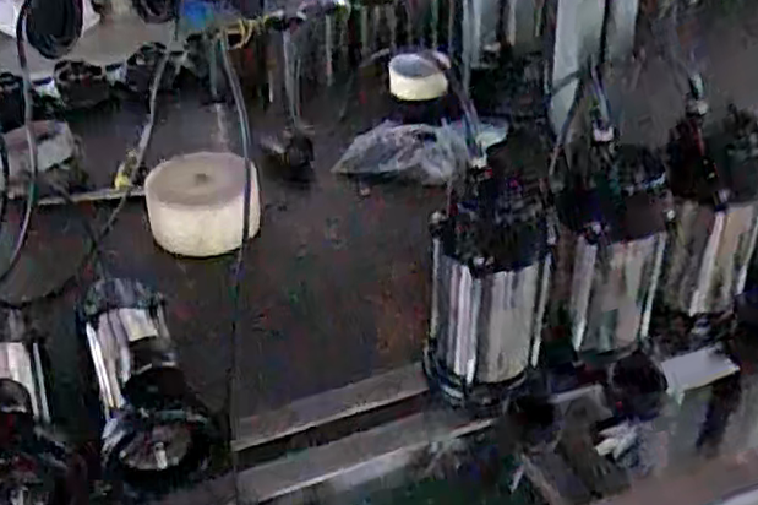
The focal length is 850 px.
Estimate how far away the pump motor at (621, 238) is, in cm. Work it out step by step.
Edges: (609, 143), (613, 359)
True size ~ 21.5 cm
Size in the image = sqrt((613 - 609)**2 + (359 - 143)**2) = 216 px
Distance from the camera = focal length * true size / size in the image = 850 * 21.5 / 216 = 84.6 cm
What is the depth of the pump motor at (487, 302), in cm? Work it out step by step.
Edges: (489, 168), (474, 407)
True size ~ 24.1 cm
Size in the image = sqrt((489 - 474)**2 + (407 - 168)**2) = 239 px
Distance from the camera = focal length * true size / size in the image = 850 * 24.1 / 239 = 85.7 cm
